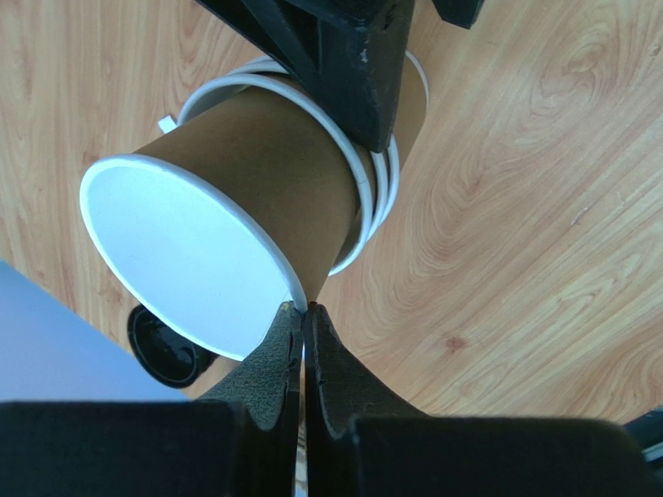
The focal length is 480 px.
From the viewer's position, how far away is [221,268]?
0.177 m

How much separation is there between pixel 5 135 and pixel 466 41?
458 mm

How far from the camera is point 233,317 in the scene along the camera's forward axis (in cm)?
17.7

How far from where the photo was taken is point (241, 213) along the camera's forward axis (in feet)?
0.400

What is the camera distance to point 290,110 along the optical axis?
0.496 feet

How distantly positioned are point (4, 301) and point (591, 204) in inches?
29.04

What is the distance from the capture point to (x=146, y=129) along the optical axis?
369mm

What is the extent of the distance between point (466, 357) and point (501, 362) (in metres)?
0.024

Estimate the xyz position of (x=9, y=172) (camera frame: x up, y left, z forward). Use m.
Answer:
(0.084, 0.355, 0.500)

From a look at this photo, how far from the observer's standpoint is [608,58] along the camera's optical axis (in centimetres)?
21.5

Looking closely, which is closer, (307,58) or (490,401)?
(307,58)

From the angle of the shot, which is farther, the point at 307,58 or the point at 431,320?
the point at 431,320

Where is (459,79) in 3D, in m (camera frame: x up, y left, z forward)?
(0.087, -0.065, 0.247)

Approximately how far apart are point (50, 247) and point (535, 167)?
53.6 cm

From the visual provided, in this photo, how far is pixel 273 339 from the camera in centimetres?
10.7

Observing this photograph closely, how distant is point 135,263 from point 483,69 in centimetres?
18.8

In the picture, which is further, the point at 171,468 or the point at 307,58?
the point at 307,58

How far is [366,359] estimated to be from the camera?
404mm

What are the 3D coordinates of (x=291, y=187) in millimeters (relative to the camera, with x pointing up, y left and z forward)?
(17, 12, 136)

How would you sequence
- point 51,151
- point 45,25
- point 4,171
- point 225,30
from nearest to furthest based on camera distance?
point 225,30
point 45,25
point 51,151
point 4,171

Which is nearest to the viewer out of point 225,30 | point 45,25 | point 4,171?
point 225,30

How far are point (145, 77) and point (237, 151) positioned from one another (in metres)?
0.253

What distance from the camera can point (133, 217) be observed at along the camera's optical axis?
0.532ft
